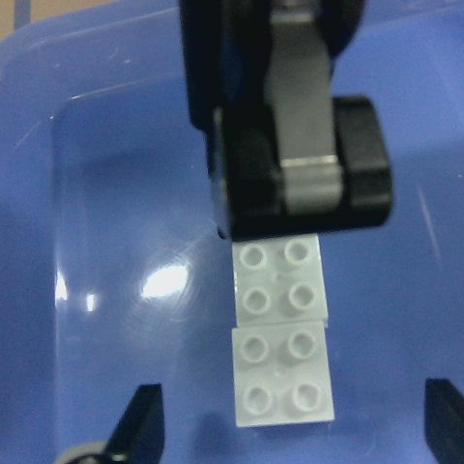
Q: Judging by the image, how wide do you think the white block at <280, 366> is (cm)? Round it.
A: 3 cm
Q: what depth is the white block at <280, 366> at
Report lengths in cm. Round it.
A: 15 cm
